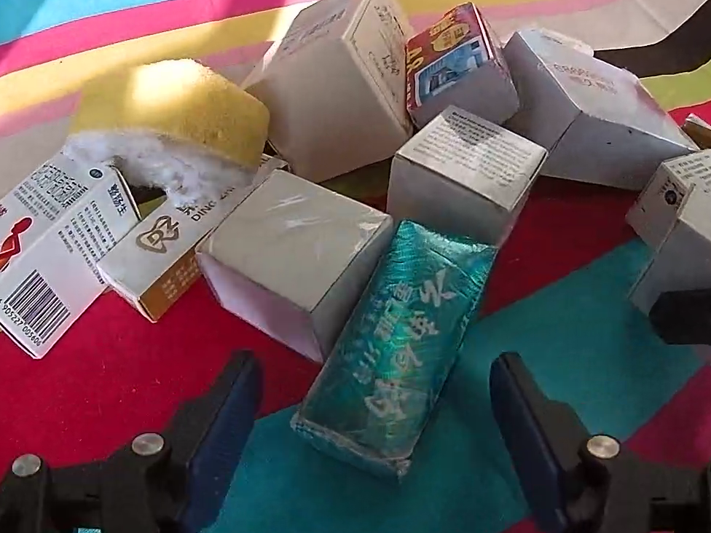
how wide is the teal foil box at 364,412, more than 52 mm? (yes/no)
no
How far from the camera would you say the teal foil box at 364,412 is in mm? Answer in a sentence.
The estimated depth of the teal foil box at 364,412 from the camera is 105 mm.
Tell me the distance from the camera to the barcode carton at 28,258. Use mm. Answer in a sentence.
The camera sees the barcode carton at 28,258 at a depth of 111 mm.
Figure out the length of the teal foil box at 364,412. Use mm. Answer in a sentence.
Measured along its longest side, the teal foil box at 364,412 is about 67 mm.
